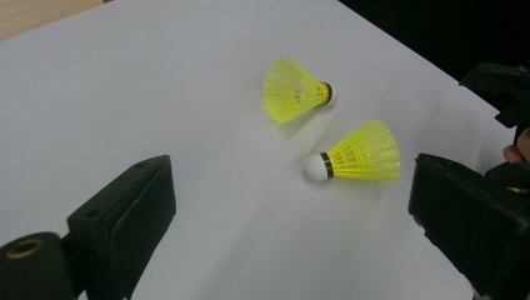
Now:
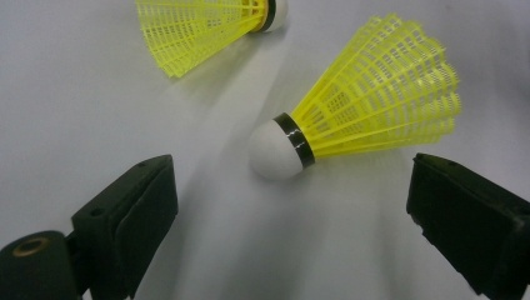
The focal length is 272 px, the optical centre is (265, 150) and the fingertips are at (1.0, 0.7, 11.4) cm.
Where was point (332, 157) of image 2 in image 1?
[342, 177]
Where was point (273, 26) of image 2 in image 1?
[328, 104]
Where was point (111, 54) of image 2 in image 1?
[246, 102]
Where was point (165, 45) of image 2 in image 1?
[272, 103]
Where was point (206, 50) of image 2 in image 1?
[292, 111]
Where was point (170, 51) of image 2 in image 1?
[274, 107]
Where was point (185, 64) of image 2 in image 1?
[281, 116]
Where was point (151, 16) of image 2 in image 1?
[268, 88]
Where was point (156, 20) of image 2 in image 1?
[271, 90]
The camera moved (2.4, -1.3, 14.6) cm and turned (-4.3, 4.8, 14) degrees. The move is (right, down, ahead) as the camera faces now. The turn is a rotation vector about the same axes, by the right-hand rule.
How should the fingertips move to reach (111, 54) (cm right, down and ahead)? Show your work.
Match in image 1: (246, 102)
Lens distortion: small
Without the rotation = (246, 102) rotated by (4.3, -4.8, -14) degrees = (209, 89)
Shift in x = 209 − 111 = 98 px
Pixels from centre = 209 − 265 = -56 px
Depth = (focal length × move right − pixels from centre × move ahead) / shift = (272 × 2.4 − (-56) × 14.6) / 98 = (652.8 − (-817.6)) / 98 = 1470.4 / 98 = 15.0 cm
Right of the camera = (x − centre x) × depth / focal length = (111 − 265) × 15.0 / 272 = -8.5 cm
Down from the camera = (y − centre y) × depth / focal length = (54 − 150) × 15.0 / 272 = -5.3 cm
Offset = (right, down, depth) − fingertips = (-8.5, -5.3, 15.0) − (1.0, 0.7, 11.4) = (-9.5, -6.0, 3.6) cm
If I closed now, would that point be between the fingertips? no
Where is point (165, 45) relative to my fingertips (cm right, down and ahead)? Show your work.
Match in image 1: (272, 103)
Lens distortion: small
Without the rotation = (272, 103) rotated by (4.3, -4.8, -14) degrees = (235, 84)
Shift in x = 235 − 165 = 70 px
Pixels from centre = 235 − 265 = -30 px
Depth = (focal length × move right − pixels from centre × move ahead) / shift = (272 × 2.4 − (-30) × 14.6) / 70 = (652.8 − (-438)) / 70 = 1090.8 / 70 = 15.6 cm
Right of the camera = (x − centre x) × depth / focal length = (165 − 265) × 15.6 / 272 = -5.7 cm
Down from the camera = (y − centre y) × depth / focal length = (45 − 150) × 15.6 / 272 = -6.0 cm
Offset = (right, down, depth) − fingertips = (-5.7, -6.0, 15.6) − (1.0, 0.7, 11.4) = (-6.7, -6.7, 4.2) cm
If I closed now, would that point be between the fingertips? no
